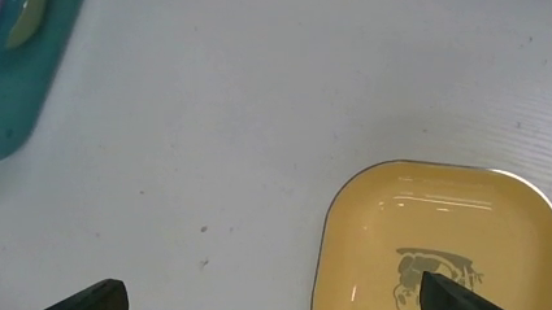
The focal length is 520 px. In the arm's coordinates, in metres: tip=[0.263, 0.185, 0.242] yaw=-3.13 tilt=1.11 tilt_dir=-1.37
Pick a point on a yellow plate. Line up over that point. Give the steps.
Yellow plate: at (477, 227)
Where the gripper would land: (401, 309)
Error right in the picture ≈ 0.053 m
Error up in the picture ≈ 0.049 m
Picture right, in the arm's axes = (cos(yaw), sin(yaw)) = (cos(-3.13), sin(-3.13)) = (-1.000, -0.012)
Picture up, in the arm's axes = (-sin(yaw), cos(yaw)) = (0.012, -1.000)
Move = error right × picture right + error up × picture up = 0.053 × (-1.000, -0.012) + 0.049 × (0.012, -1.000) = (-0.052, -0.050) m
Target = tip + move = (0.263, 0.185) + (-0.052, -0.050) = (0.211, 0.135) m
Length of the move = √((-0.052)² + (-0.050)²) = 0.072 m
Lined up before moving (within 0.02 m)? 0.072 ≥ 0.02, so no
